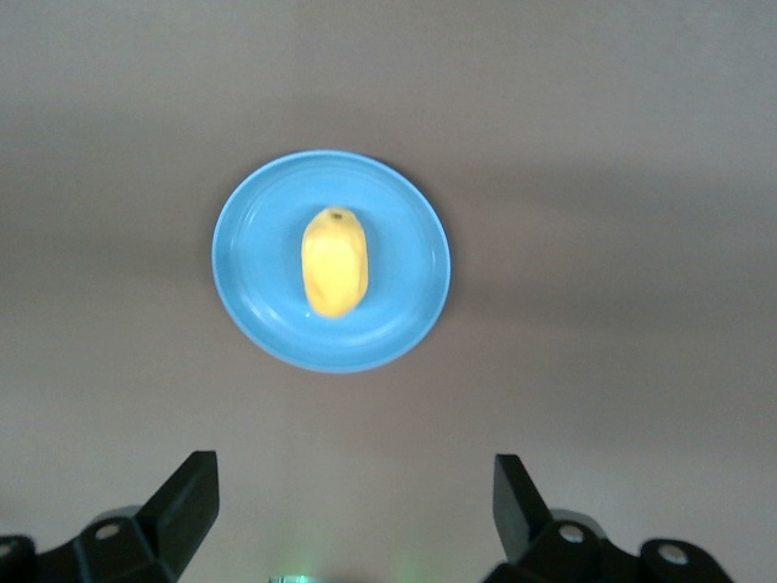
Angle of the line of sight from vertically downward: 25°
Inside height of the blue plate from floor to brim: 1.8cm
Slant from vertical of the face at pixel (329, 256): 83°
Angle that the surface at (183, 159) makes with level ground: 0°
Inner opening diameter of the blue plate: 19.0cm
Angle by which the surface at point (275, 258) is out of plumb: 84°
